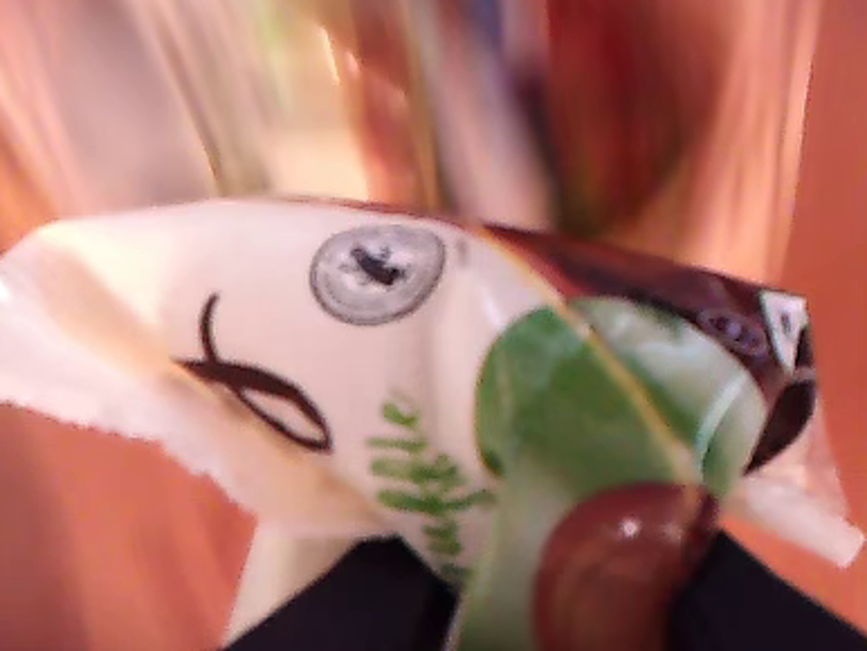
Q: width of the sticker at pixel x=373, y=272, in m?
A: 0.013 meters
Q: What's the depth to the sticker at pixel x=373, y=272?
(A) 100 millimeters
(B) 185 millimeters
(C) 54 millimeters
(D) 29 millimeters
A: A
